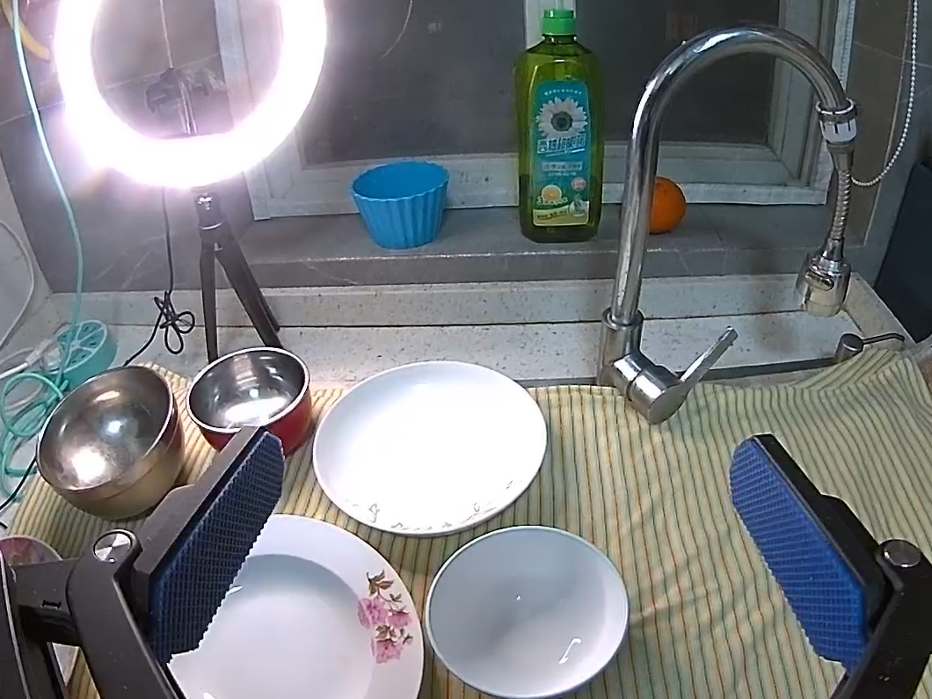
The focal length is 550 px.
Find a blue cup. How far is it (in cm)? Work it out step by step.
Location: (402, 204)
Endpoints: (354, 205), (445, 205)
Size in pixels = 445 − 354 = 91 px
Physical size ≈ 9.9 cm
Depth = focal length × physical size ÷ size in pixels = 550 × 9.9 ÷ 91 = 59.8 cm
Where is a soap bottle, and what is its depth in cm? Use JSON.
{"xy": [558, 129], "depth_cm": 52.4}
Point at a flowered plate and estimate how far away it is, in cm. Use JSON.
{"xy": [299, 648], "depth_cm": 27.2}
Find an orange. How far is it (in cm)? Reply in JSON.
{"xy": [668, 206], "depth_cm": 58.1}
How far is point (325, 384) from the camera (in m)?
0.541
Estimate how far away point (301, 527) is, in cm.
33.1
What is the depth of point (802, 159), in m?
0.679
